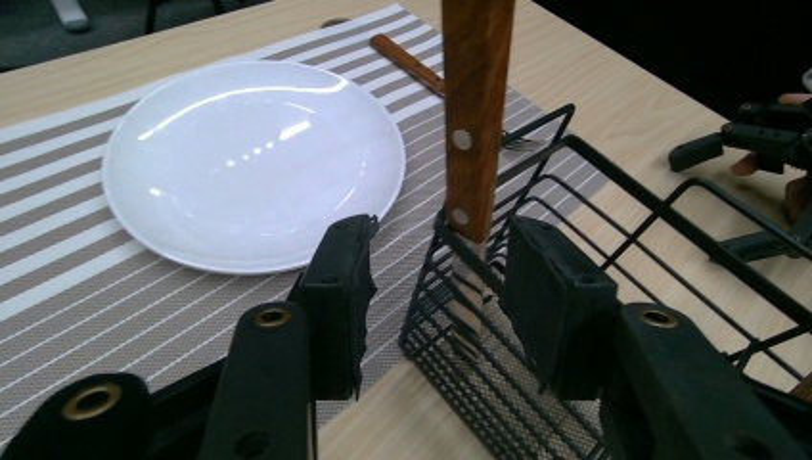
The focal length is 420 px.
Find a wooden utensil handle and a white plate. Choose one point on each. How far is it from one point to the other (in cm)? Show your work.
Wooden utensil handle: pixel (382, 43), depth ≈ 40.1 cm
White plate: pixel (255, 154), depth ≈ 30.5 cm
Difference in the image plane ≈ 15.2 cm
Depth difference = 40.1 - 30.5 = 9.6 cm
Straight-line distance = √(difference in the image plane² + depth difference²) = √(15.2² + 9.6²) = 18.0 cm
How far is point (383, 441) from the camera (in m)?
0.216
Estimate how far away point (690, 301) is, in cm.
29.5
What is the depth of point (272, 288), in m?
0.253
